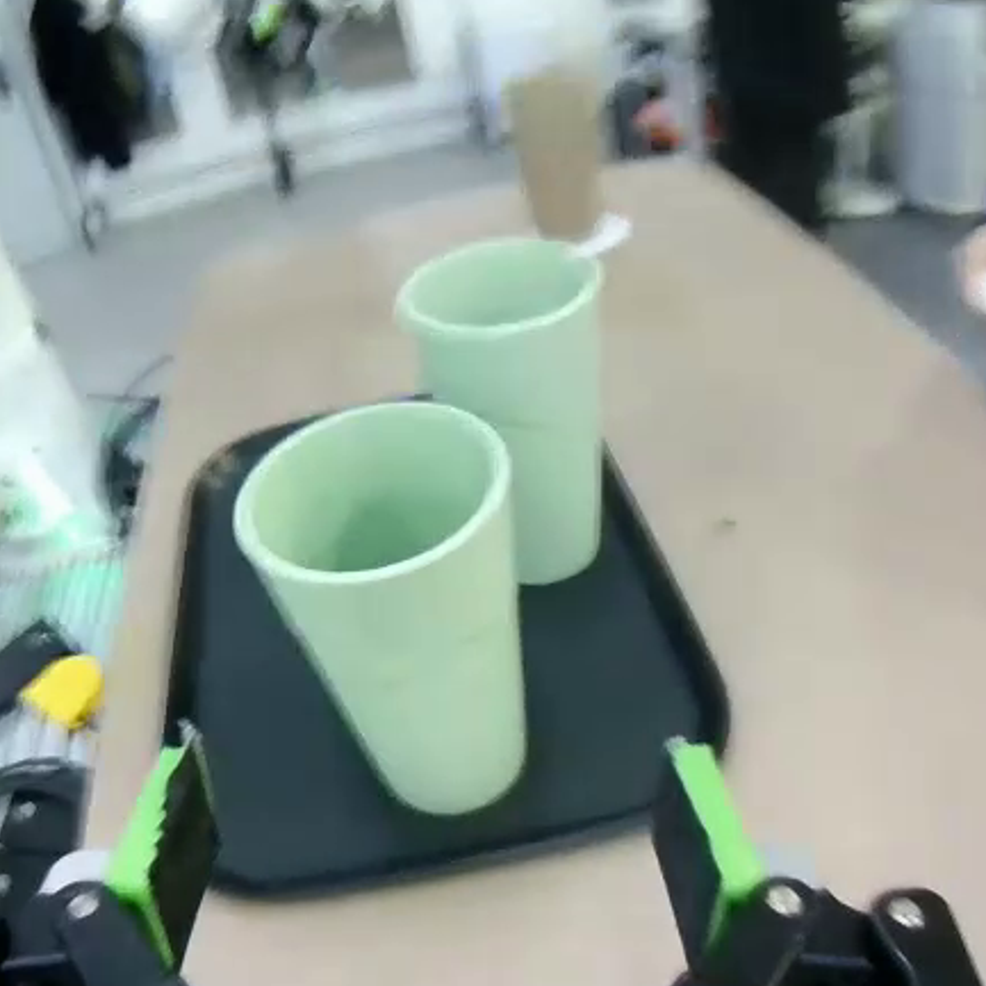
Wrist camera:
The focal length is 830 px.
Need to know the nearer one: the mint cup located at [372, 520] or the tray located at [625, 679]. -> The mint cup.
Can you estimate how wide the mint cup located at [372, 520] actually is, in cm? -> 7.6 cm.
